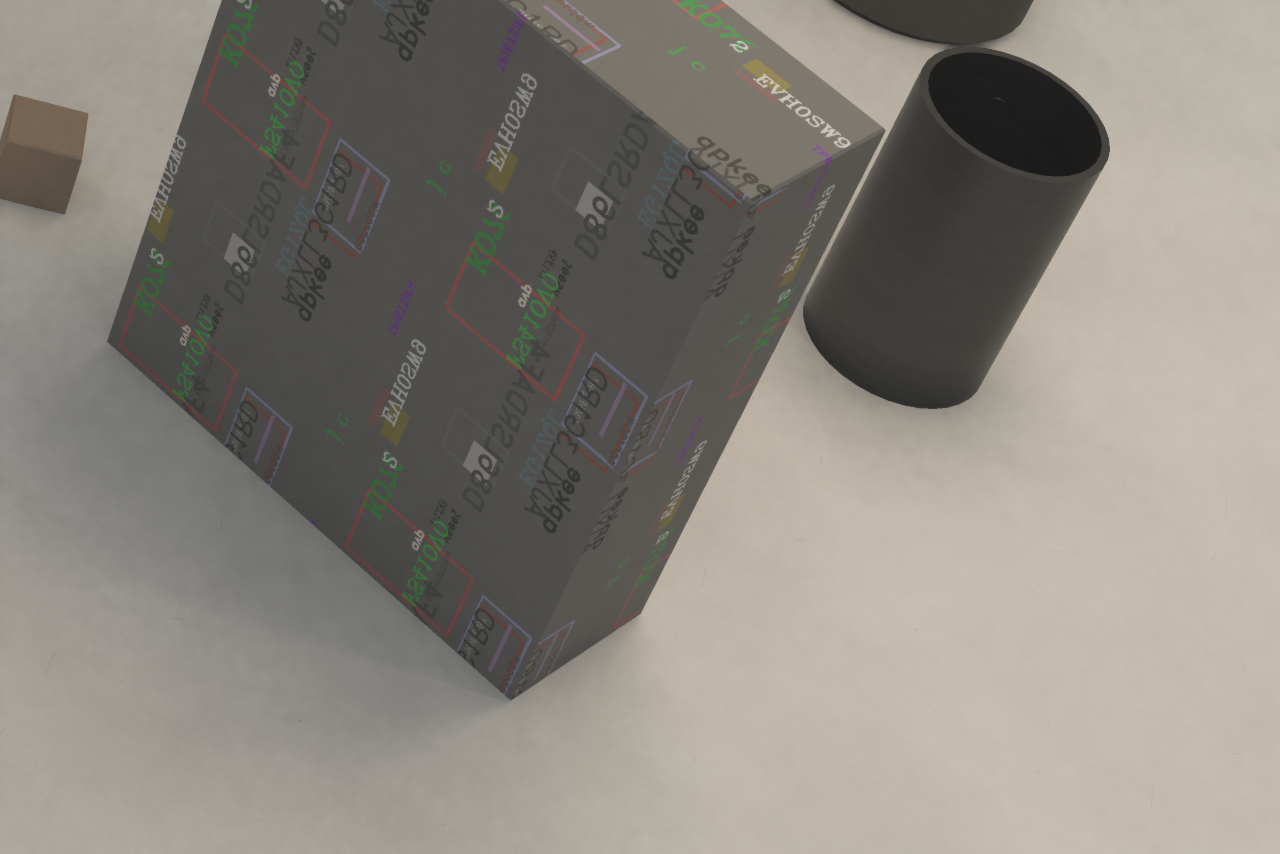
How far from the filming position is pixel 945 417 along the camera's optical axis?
1.179 m

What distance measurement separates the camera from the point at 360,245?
38.40 inches

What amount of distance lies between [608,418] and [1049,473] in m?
0.279

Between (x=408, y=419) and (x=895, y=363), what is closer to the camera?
(x=408, y=419)

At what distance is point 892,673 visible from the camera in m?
1.075

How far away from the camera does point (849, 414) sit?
1.161 meters

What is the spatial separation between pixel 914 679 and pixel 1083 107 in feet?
0.695

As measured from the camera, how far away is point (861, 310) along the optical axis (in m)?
1.161

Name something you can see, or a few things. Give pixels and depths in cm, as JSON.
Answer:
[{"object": "box", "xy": [488, 285], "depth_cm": 95.1}, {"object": "block", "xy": [41, 153], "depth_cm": 107.7}]

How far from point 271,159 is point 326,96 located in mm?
33

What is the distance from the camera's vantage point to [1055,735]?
108.0cm

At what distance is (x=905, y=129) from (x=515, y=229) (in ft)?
0.769

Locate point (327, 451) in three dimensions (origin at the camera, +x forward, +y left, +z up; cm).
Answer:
(101.5, 9.2, -0.7)

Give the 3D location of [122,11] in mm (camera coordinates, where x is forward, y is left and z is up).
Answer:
(1182, 178, 143)

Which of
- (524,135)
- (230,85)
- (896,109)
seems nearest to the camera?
(524,135)

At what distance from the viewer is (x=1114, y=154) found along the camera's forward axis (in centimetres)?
133.7

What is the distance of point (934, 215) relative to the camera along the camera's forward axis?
3.700 ft

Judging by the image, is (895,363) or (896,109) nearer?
(895,363)
